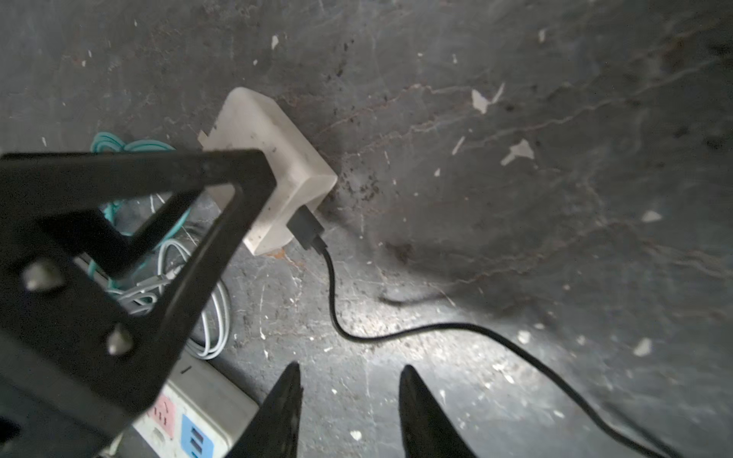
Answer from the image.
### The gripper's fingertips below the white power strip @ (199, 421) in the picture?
no

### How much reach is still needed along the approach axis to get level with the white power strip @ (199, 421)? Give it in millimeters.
41 mm

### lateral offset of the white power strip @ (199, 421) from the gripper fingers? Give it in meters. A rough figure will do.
0.10 m to the left

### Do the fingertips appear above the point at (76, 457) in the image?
yes

